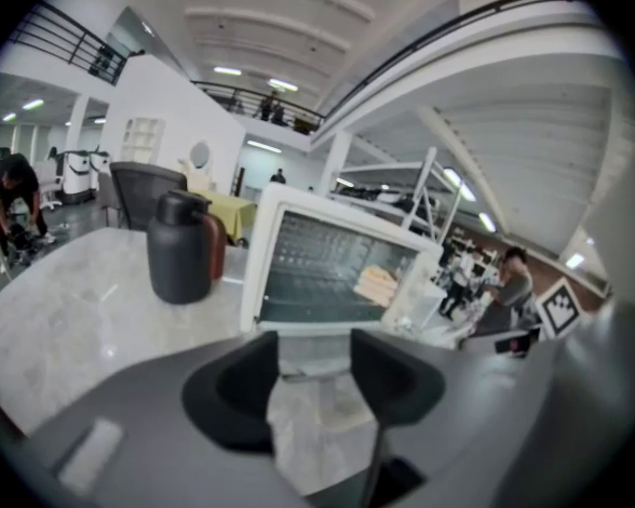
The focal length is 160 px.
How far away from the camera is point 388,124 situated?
2188 millimetres

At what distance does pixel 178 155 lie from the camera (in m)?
2.42

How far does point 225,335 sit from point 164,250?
18.4cm

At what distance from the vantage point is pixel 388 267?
41.4cm

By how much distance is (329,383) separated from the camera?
0.776ft

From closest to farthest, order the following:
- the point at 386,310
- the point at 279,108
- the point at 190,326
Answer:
1. the point at 190,326
2. the point at 386,310
3. the point at 279,108

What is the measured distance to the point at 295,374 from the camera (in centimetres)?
23.3

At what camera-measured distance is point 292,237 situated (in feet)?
1.55

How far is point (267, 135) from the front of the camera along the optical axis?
3.96 m

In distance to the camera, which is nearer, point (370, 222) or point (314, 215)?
point (314, 215)

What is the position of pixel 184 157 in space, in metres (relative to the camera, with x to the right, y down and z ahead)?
(-2.775, -2.024, 2.492)

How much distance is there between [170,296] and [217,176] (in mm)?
3687

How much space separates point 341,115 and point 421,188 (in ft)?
8.04

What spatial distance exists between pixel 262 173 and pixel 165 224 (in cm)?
576.6

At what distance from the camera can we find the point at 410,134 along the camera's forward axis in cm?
219.5

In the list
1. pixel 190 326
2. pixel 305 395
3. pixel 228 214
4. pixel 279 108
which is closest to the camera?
pixel 305 395

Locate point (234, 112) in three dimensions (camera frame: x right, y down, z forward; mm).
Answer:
(-2458, -4252, 3614)

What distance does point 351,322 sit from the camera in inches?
14.17

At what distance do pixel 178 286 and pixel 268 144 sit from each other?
5.79m

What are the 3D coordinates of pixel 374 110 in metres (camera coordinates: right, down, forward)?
(0.725, -1.793, 1.585)

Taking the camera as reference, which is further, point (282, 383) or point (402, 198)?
point (402, 198)

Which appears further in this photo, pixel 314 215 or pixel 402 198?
pixel 402 198

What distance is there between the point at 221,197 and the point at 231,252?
4.560ft
